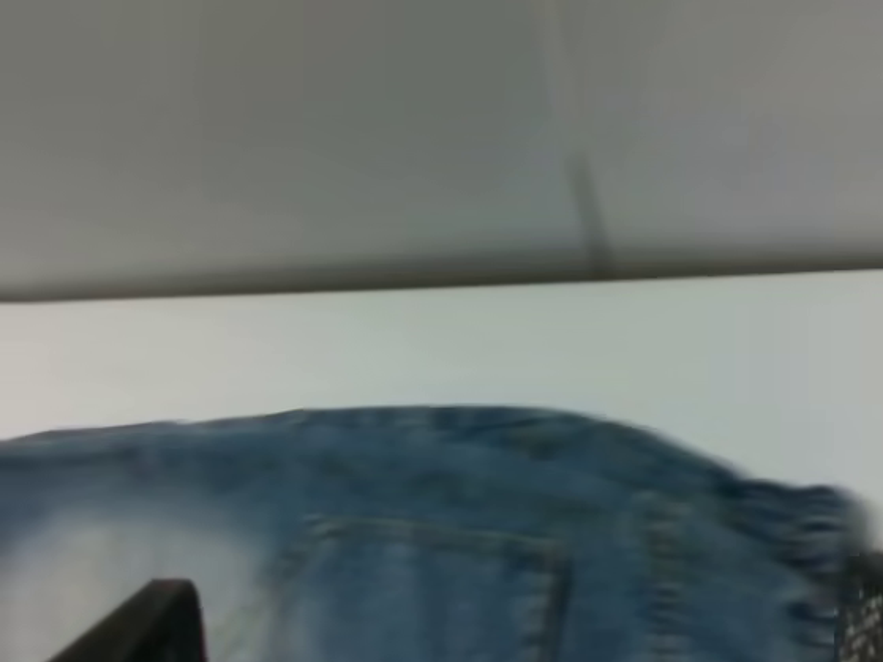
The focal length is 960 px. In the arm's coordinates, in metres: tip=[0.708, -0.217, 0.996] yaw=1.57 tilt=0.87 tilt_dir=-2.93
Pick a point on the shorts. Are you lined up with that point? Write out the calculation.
Shorts: at (473, 567)
Going straight down, the gripper lands: below the picture
Offset right in the picture ≈ -0.065 m
Offset up in the picture ≈ 0.069 m
Picture right, in the arm's axes = (cos(yaw), sin(yaw)) = (cos(1.57), sin(1.57)) = (0.001, 1.000)
Picture up, in the arm's axes = (-sin(yaw), cos(yaw)) = (-1.000, 0.001)
Move = offset right * picture right + offset up * picture up = -0.065 * (0.001, 1.000) + 0.069 * (-1.000, 0.001) = (-0.069, -0.065) m
Goal = tip + move = (0.708, -0.217) + (-0.069, -0.065) = (0.639, -0.282) m
Length of the move = sqrt((-0.069)^2 + (-0.065)^2) = 0.095 m
Lined up (within 0.02 m)? 0.095 >= 0.02, so no
